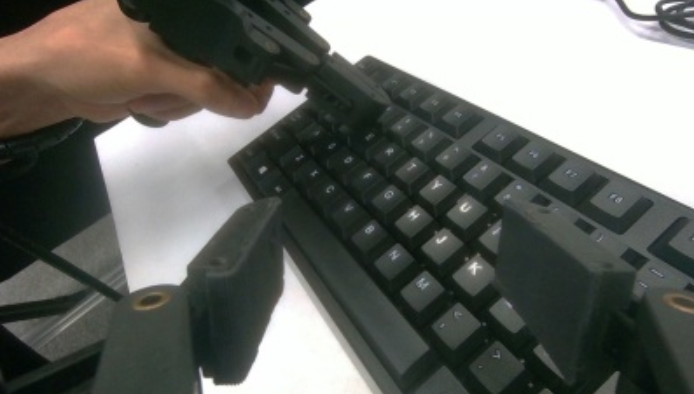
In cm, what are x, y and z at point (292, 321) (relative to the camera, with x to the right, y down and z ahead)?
(-2.6, 6.0, 18.5)

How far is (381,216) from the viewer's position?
18.1cm

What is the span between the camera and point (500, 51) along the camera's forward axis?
0.260 metres

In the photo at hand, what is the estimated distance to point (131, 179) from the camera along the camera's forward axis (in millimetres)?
316

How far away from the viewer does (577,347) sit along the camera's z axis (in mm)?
68

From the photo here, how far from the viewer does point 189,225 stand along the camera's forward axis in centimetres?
25.6

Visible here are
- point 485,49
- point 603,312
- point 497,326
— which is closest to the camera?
point 603,312

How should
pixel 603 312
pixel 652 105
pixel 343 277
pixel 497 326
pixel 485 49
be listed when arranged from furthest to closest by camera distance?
pixel 485 49 > pixel 652 105 > pixel 343 277 > pixel 497 326 > pixel 603 312

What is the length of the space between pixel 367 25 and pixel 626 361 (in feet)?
1.121

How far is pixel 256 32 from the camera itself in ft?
0.563

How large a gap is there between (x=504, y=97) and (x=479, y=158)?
0.240 feet

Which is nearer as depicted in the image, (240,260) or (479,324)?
(240,260)

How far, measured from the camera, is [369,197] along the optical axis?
19.2 centimetres

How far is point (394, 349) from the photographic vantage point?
0.141 meters

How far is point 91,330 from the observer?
3.596 feet

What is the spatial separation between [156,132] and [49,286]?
127.9 centimetres

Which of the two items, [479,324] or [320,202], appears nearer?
[479,324]

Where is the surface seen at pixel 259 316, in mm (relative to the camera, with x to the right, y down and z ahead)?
(-18, 24, 78)

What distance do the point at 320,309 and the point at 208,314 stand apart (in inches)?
4.88

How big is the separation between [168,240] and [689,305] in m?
0.260

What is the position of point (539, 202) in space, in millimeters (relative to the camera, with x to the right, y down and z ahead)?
(80, 2, 155)

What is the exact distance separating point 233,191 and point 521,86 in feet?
0.652

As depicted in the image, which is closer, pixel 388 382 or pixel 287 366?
pixel 388 382
